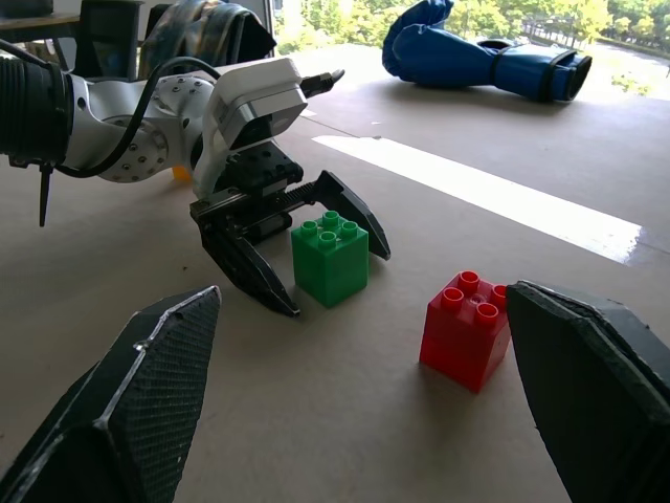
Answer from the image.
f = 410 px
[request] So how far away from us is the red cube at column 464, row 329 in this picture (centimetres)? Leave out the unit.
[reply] 17.6
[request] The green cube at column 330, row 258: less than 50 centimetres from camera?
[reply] yes
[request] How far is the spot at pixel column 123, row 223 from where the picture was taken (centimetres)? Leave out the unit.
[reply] 31.6
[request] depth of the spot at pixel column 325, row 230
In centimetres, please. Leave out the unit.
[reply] 23.2
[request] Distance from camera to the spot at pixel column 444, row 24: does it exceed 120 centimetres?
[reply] no
